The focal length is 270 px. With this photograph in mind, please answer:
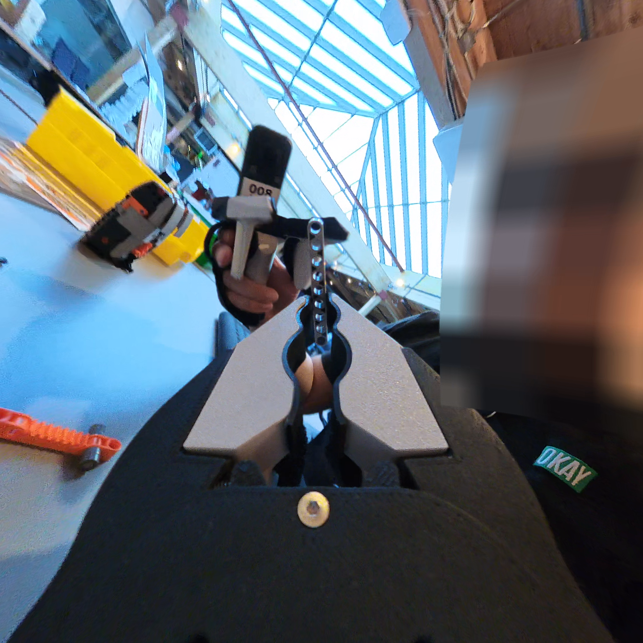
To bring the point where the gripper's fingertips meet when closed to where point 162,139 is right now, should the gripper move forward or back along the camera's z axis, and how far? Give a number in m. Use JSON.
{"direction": "forward", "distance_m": 1.149}

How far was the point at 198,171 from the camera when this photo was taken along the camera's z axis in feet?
11.28

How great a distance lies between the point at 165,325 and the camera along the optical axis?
0.33m

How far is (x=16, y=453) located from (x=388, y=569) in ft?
0.53

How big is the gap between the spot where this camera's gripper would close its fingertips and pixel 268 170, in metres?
0.19

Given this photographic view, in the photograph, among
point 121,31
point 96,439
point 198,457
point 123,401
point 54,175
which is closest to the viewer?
point 198,457

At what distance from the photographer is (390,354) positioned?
3.65 inches

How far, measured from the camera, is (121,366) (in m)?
0.21

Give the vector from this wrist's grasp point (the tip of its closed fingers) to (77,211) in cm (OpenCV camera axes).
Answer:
(-33.4, -13.6, 21.7)

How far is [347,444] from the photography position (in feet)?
0.24

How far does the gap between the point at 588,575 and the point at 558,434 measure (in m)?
0.10

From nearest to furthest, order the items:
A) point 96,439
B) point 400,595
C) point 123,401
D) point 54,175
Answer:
point 400,595
point 96,439
point 123,401
point 54,175

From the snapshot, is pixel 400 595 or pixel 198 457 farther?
pixel 198 457

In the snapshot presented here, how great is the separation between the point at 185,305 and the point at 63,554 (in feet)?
1.23

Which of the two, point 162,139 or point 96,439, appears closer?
point 96,439

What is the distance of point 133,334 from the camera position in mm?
258

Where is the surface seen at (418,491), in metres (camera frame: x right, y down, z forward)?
(0.020, 0.035, 0.056)

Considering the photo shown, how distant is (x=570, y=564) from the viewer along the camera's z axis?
7.94 inches

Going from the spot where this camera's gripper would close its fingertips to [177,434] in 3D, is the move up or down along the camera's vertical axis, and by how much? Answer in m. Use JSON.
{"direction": "down", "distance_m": 0.043}

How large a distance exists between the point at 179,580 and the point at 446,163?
2925mm

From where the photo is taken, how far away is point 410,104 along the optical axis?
498.5cm

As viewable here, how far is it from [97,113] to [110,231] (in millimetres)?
4473

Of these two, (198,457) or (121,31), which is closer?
(198,457)

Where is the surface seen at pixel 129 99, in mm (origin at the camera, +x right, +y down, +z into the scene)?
(-3014, -3487, 4234)

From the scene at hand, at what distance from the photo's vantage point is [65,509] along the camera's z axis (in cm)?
11.5

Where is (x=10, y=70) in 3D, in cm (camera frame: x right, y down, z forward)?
(-331.2, -267.4, 287.0)

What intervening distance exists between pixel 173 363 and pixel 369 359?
0.824 feet
